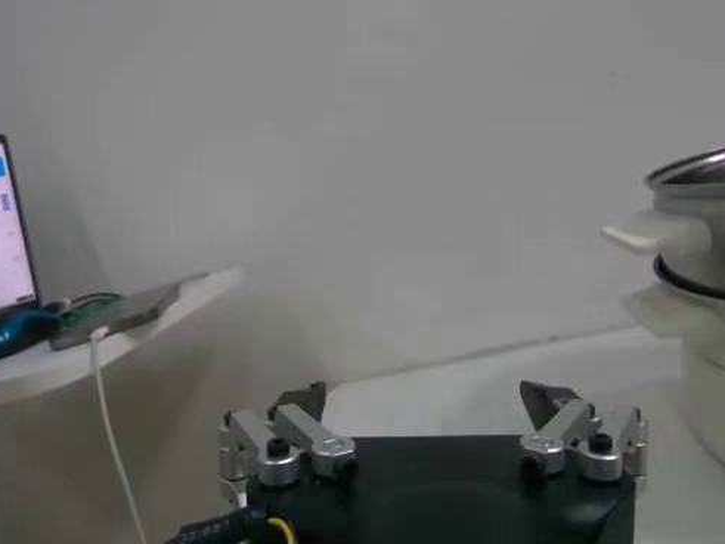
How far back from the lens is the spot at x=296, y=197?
69.3 cm.
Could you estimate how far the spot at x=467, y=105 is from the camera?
61.8 cm.
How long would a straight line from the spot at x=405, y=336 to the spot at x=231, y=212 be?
31.0 cm.
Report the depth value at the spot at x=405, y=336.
70.4 cm.
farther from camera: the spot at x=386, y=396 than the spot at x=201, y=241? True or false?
False.
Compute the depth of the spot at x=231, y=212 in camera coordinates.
71.9 cm.
